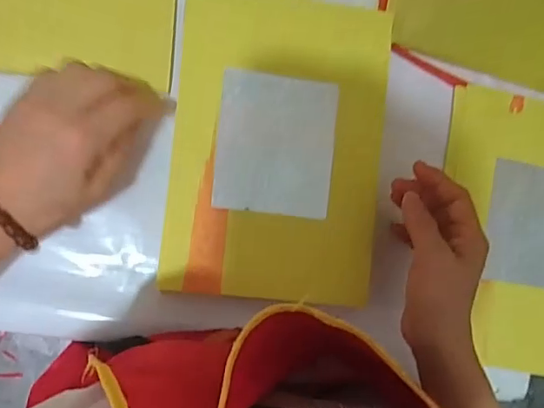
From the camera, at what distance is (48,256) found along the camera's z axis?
38.1cm

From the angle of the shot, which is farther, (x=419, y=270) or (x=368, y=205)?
(x=368, y=205)

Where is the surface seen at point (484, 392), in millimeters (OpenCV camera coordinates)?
(138, 123, 335)

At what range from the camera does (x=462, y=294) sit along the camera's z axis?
345mm

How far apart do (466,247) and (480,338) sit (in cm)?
13.6

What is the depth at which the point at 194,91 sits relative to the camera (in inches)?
15.29

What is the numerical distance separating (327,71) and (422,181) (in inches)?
4.56

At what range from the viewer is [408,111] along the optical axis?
460 millimetres

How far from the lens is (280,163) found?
1.292ft

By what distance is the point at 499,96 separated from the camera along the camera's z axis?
1.506ft

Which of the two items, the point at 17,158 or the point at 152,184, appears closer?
the point at 17,158

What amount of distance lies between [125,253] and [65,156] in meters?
0.13

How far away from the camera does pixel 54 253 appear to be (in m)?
0.38

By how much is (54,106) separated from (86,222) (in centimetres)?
13.5

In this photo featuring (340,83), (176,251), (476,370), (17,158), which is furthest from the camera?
(340,83)

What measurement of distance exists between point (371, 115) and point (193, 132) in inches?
5.41

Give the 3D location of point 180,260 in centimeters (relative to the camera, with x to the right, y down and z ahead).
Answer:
(-6.6, 4.1, 37.2)

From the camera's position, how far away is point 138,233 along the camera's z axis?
1.326 feet

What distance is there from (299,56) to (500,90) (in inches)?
7.16

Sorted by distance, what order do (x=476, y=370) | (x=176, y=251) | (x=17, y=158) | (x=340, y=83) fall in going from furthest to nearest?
(x=340, y=83)
(x=176, y=251)
(x=476, y=370)
(x=17, y=158)

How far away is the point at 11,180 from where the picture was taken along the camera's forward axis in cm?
28.1

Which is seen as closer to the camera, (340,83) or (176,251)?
(176,251)

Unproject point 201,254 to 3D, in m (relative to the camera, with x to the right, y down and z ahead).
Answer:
(-0.052, 0.037, 0.375)
